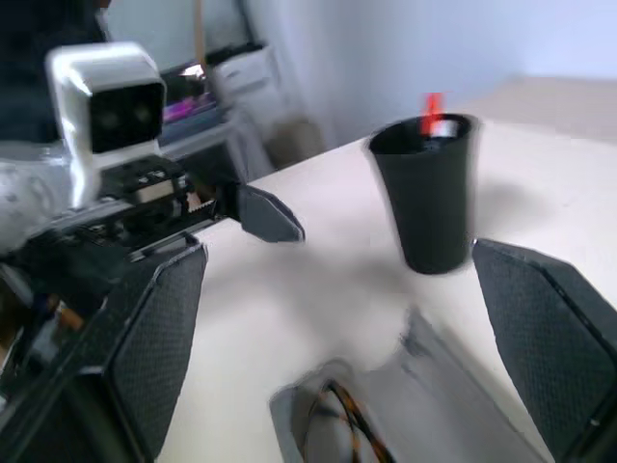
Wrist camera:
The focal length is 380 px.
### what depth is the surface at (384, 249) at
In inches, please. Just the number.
14.2

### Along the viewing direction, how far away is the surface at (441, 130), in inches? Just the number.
11.8

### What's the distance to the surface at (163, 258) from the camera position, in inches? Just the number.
3.2

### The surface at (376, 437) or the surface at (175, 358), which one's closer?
surface at (175, 358)

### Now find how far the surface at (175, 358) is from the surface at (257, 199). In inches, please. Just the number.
5.3

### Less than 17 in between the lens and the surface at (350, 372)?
Yes.

